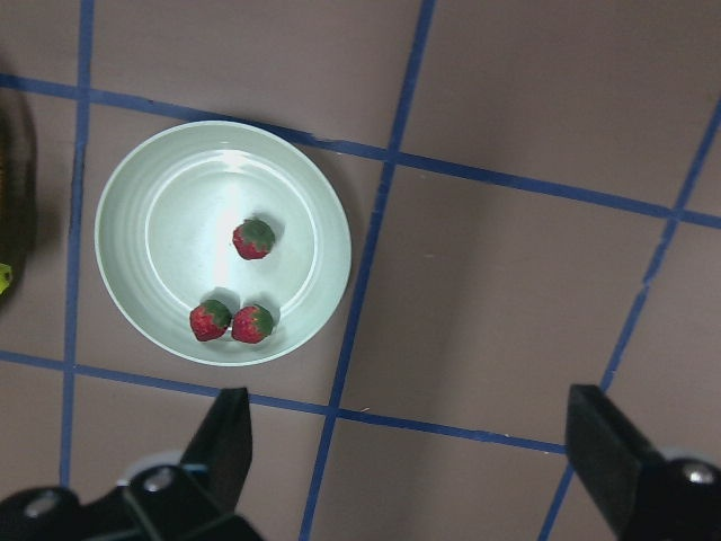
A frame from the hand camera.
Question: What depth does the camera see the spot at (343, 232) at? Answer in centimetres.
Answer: approximately 41 centimetres

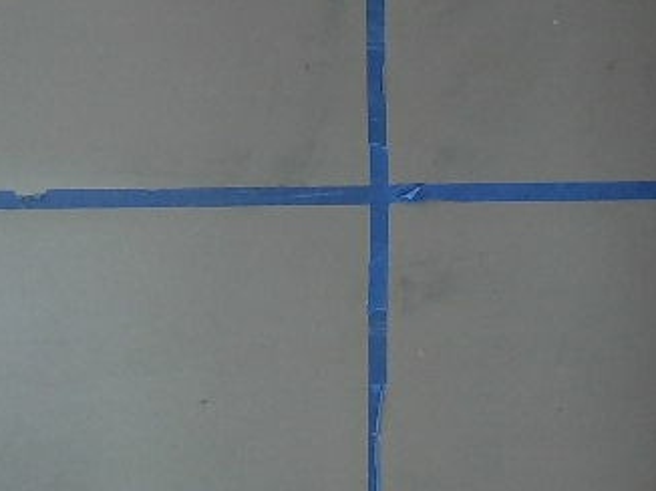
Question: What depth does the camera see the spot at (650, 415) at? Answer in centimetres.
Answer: approximately 52 centimetres

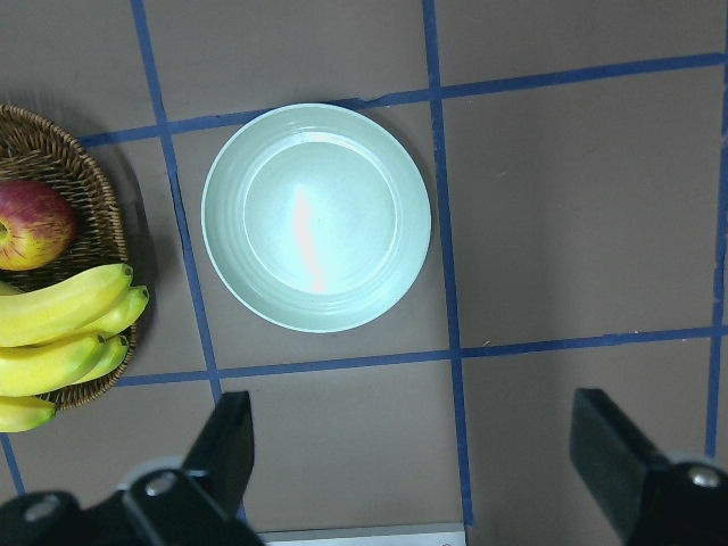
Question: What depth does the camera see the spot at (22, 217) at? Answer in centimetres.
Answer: approximately 42 centimetres

